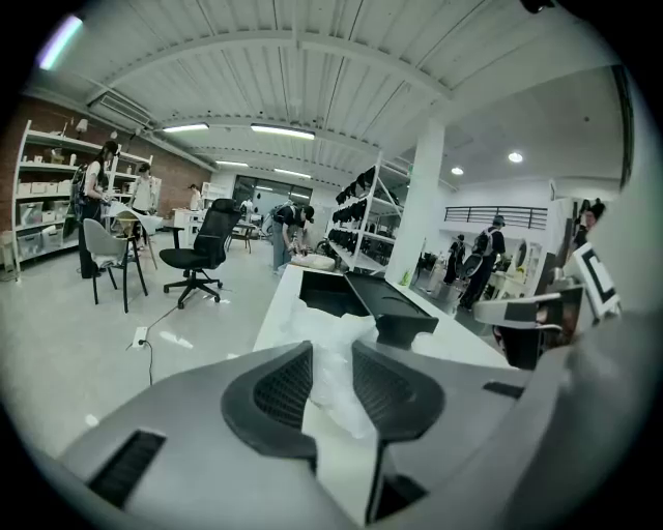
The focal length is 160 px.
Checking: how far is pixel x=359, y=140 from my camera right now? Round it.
It's about 105 in away.
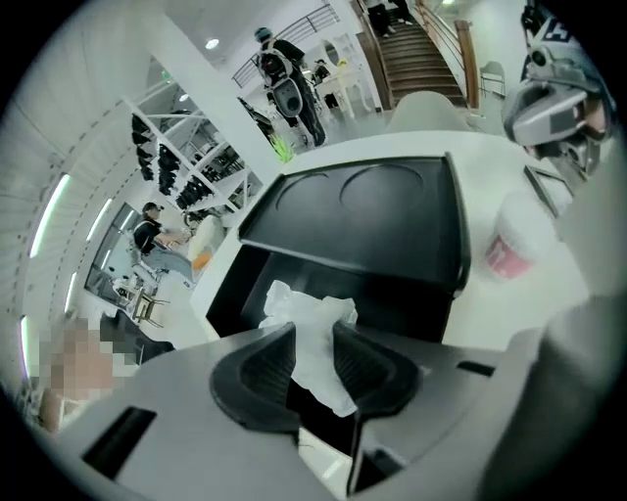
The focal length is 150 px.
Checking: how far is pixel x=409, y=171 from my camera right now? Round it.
It's about 5 in away.
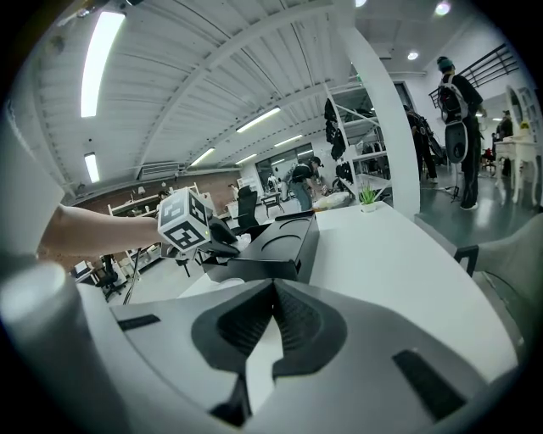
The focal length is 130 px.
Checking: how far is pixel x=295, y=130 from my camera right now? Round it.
It's about 172 in away.
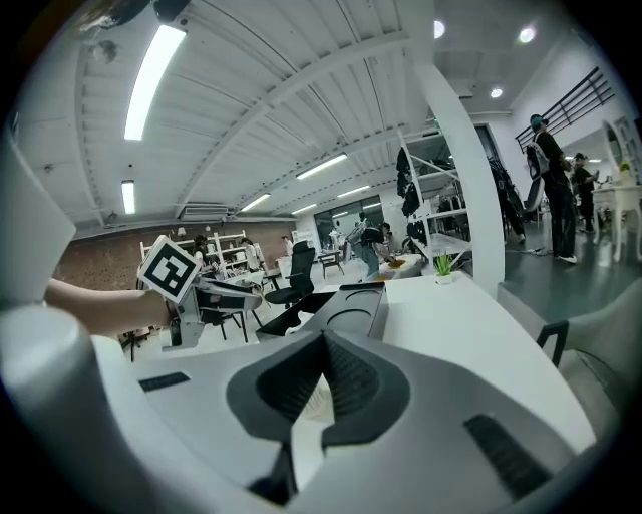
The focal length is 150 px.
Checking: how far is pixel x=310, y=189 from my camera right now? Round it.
It's about 195 in away.
